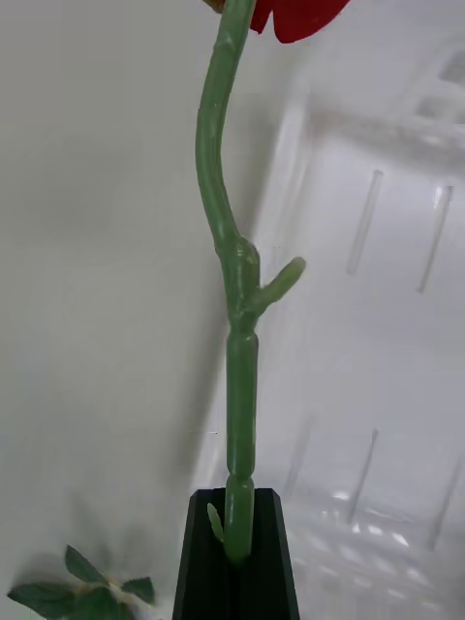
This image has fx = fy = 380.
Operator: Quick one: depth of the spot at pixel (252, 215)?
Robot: The spot at pixel (252, 215) sits about 28.6 cm away.
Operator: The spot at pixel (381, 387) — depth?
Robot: Close to 27.1 cm.
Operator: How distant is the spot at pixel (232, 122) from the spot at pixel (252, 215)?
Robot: Around 7.1 cm, point to point.
